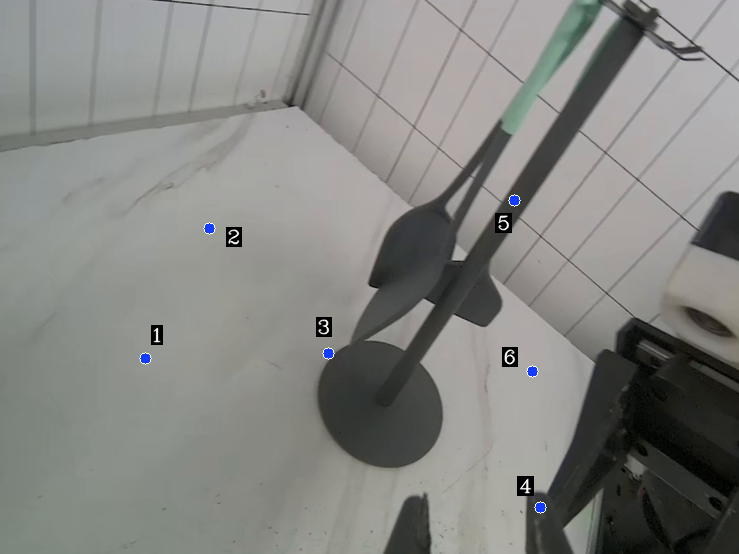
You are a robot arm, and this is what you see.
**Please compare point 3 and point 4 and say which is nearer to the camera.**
Point 4 is closer.

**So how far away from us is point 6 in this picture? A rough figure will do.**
It's 611 mm away.

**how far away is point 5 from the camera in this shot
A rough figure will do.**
Somewhere near 313 mm.

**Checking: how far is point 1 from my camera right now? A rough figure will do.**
429 mm, roughly.

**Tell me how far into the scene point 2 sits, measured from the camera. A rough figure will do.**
Approximately 547 mm.

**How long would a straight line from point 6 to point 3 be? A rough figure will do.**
Roughly 297 mm in a straight line.

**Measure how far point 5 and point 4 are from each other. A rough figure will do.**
About 258 mm.

